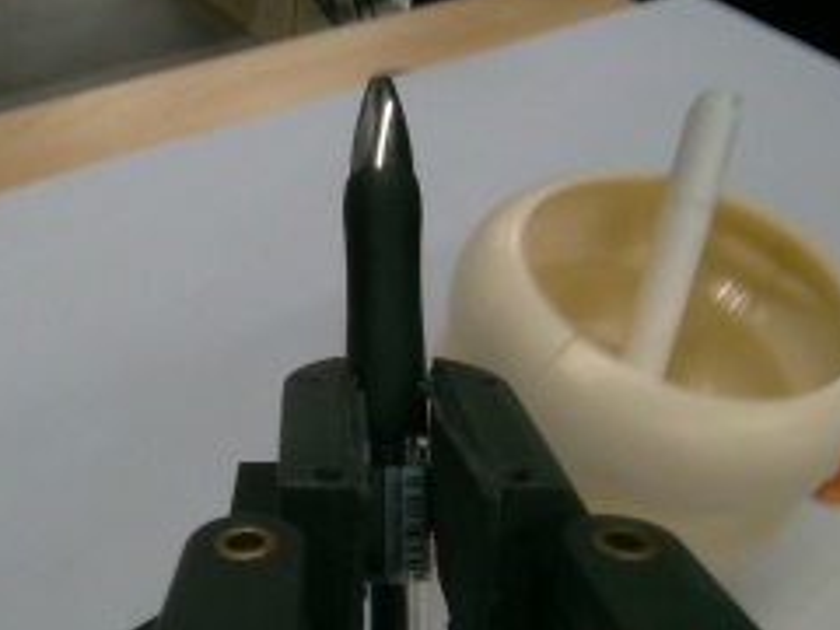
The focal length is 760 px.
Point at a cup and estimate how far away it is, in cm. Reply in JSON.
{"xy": [694, 449], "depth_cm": 15.1}
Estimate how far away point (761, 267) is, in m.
0.199
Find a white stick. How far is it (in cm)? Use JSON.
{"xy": [694, 183], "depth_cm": 18.9}
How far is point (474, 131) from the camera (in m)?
0.400
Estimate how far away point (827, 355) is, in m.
0.179
